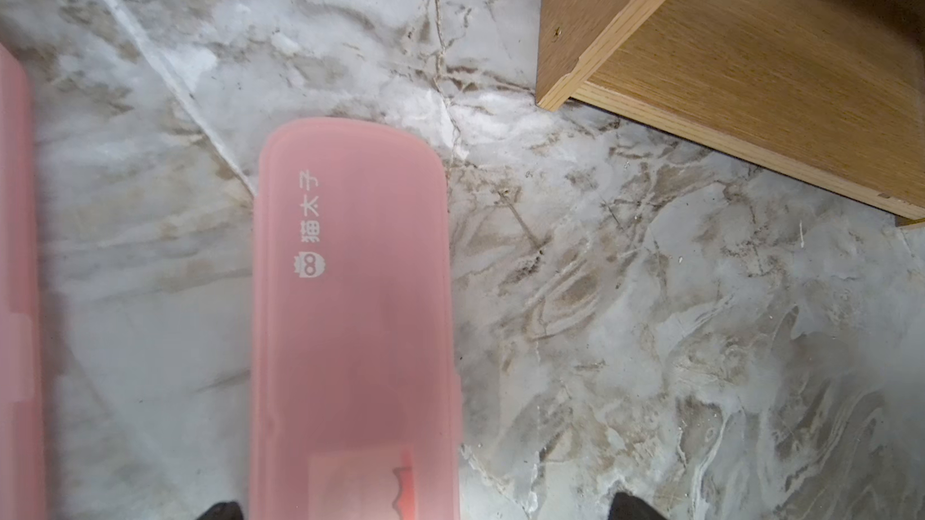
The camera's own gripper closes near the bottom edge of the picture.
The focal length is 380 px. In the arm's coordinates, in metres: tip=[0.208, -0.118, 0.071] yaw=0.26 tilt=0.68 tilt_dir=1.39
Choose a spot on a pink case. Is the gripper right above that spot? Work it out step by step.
Pink case: pixel (356, 303)
Going straight down, the gripper lands at: (387, 469)
Gap right in the image ≈ -0.012 m
Gap up in the image ≈ 0.056 m
Image right, in the arm's axes = (cos(yaw), sin(yaw)) = (cos(0.26), sin(0.26)) = (0.966, 0.257)
Image up, in the arm's axes = (-sin(yaw), cos(yaw)) = (-0.257, 0.966)
Move = gap right × image right + gap up × image up = -0.012 × (0.966, 0.257) + 0.056 × (-0.257, 0.966) = (-0.026, 0.051) m
New position = tip + move = (0.208, -0.118) + (-0.026, 0.051) = (0.182, -0.067) m
Distance to move = √((-0.026)² + 0.051²) = 0.057 m
Lined up (within 0.02 m)? 0.057 ≥ 0.02, so no
